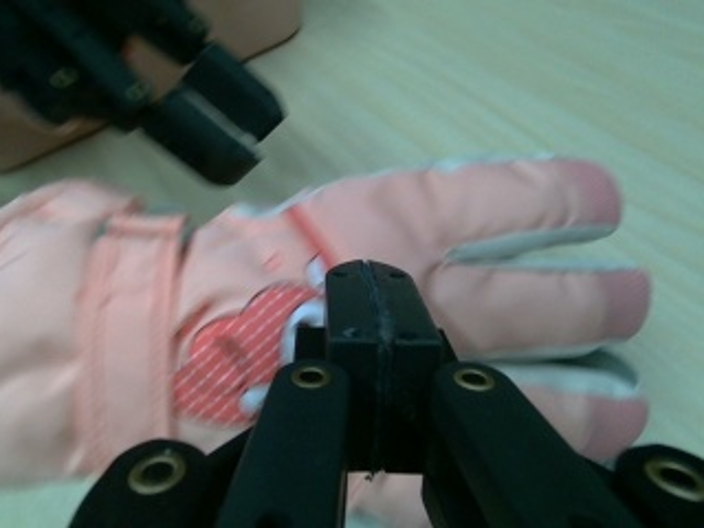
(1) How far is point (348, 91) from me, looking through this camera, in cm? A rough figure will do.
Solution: ~30 cm
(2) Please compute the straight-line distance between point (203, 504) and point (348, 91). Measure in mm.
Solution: ~285 mm
